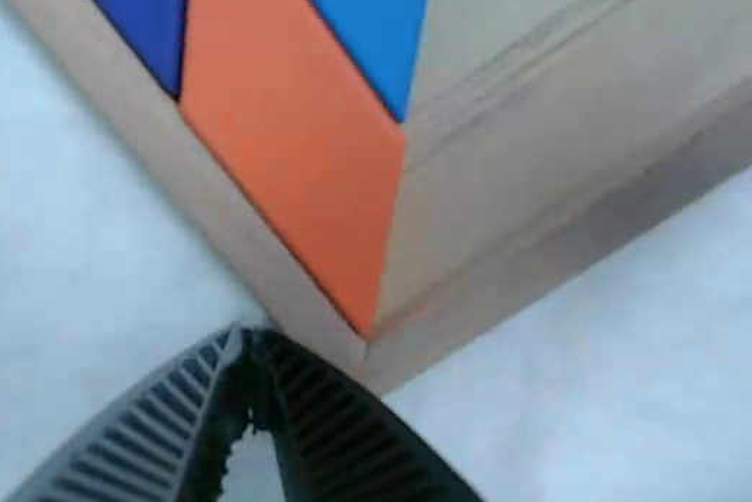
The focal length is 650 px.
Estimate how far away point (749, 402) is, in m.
0.131
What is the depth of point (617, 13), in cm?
11.3
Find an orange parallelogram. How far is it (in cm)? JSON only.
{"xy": [277, 97], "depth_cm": 11.6}
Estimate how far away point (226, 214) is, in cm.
12.2
